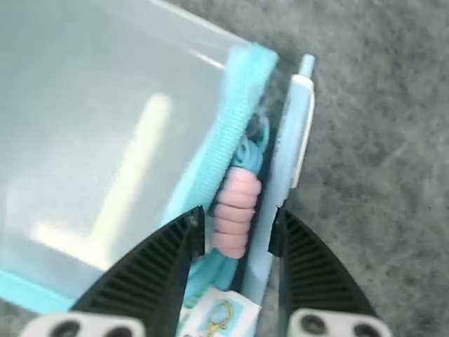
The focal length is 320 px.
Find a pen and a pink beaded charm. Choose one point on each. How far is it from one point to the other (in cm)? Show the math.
Pen: at (295, 133), depth: about 14.1 cm
Pink beaded charm: at (236, 210), depth: about 13.5 cm
Difference in the image plane: about 4.3 cm
Depth difference = 14.1 - 13.5 = 0.6 cm
Straight-line distance = sqrt(difference in the image plane^2 + depth difference^2) = sqrt(4.3^2 + 0.6^2) = 4.3 cm
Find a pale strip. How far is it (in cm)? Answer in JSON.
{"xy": [132, 161], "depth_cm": 14.3}
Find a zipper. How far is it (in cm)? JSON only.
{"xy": [236, 119], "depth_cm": 13.0}
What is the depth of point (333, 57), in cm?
14.7
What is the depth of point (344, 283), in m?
0.090
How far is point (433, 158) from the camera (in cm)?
15.2
